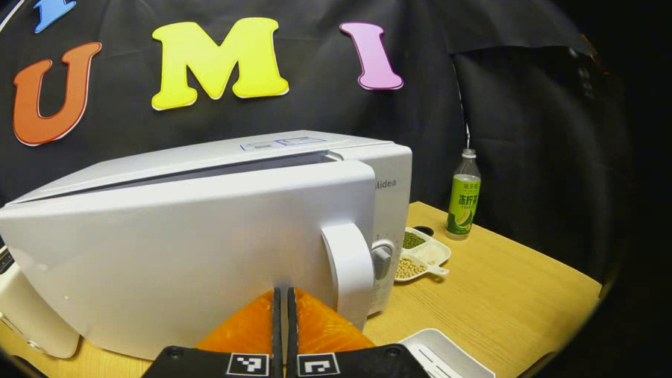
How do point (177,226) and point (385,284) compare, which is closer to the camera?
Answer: point (177,226)
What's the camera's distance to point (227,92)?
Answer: around 50 cm
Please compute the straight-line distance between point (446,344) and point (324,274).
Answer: around 21 cm
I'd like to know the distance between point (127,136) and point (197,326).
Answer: around 52 cm
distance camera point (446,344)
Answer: around 20 cm
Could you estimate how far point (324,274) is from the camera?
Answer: around 15 cm
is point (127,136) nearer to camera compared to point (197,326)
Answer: no
